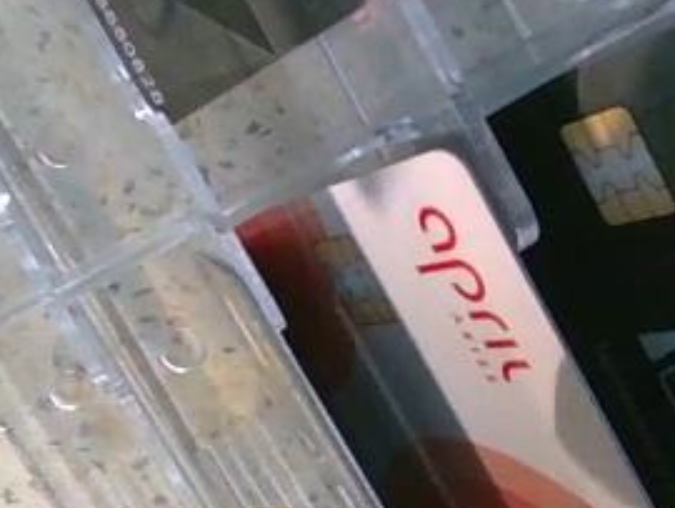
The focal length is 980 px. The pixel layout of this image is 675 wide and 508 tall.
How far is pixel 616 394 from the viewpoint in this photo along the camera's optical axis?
103mm

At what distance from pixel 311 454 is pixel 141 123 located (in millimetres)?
68

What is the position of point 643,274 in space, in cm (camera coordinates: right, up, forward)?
(2.9, -0.2, 9.2)

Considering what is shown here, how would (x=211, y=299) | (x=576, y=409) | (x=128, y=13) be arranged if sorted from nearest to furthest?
(x=576, y=409) < (x=128, y=13) < (x=211, y=299)

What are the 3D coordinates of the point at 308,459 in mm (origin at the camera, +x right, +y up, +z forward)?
(-5, -38, 185)

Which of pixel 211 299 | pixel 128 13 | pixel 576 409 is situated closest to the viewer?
pixel 576 409

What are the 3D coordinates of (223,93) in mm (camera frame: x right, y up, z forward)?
(-13, 18, 110)

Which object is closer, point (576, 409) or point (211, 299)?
point (576, 409)

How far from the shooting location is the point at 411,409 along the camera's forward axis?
0.372 ft

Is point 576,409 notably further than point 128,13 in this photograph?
No

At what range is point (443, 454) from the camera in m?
0.114

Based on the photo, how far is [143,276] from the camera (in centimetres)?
17.8

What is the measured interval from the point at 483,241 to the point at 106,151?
0.337ft

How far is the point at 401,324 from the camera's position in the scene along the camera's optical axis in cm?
10.6

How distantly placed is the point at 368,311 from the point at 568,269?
0.023 m

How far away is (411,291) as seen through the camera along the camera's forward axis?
10.1 centimetres

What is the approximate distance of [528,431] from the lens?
0.326ft

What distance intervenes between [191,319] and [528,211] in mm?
102

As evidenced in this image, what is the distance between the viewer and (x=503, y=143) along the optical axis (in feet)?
0.316

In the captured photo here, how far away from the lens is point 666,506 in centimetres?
10.7

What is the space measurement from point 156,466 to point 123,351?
0.022 metres
